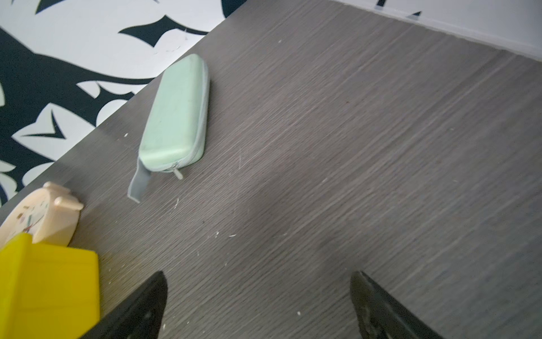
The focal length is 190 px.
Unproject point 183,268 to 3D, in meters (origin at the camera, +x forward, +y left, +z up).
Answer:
(0.185, 0.076, -0.090)

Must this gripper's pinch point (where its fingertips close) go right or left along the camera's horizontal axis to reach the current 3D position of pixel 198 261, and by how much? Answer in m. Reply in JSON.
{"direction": "left", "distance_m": 0.060}

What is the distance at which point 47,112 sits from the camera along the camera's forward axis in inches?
15.30

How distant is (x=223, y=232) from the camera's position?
0.185 meters

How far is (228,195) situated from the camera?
200 millimetres

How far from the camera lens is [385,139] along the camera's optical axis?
0.163 metres

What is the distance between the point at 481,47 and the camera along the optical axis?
168 millimetres

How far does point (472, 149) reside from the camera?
0.448 ft

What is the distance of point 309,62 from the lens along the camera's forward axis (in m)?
0.242

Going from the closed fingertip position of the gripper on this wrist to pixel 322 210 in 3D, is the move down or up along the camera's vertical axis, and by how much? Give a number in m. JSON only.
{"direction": "up", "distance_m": 0.019}

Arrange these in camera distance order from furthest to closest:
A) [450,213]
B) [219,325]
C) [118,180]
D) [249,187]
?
[118,180] > [249,187] > [219,325] > [450,213]

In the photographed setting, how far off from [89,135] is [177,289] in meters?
0.436

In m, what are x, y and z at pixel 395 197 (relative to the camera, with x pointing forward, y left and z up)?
(0.141, -0.100, -0.020)

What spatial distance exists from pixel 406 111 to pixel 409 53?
0.071 m

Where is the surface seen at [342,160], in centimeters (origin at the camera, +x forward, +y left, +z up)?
(16.9, -7.2, 0.8)

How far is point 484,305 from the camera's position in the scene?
103 millimetres

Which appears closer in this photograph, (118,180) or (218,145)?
(218,145)

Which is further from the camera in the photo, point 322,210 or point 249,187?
point 249,187

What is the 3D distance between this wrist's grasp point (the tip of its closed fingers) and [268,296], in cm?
6.6

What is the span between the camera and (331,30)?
0.253m

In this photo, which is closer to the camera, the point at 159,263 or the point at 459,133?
the point at 459,133

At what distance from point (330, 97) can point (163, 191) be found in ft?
0.738

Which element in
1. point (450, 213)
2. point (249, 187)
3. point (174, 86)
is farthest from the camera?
point (174, 86)

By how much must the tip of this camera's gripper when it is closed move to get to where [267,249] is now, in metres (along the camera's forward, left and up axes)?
(0.067, -0.006, -0.013)

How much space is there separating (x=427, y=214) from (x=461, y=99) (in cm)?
9.9

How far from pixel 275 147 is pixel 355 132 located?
0.257 feet

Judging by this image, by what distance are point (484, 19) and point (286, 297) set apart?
341 mm
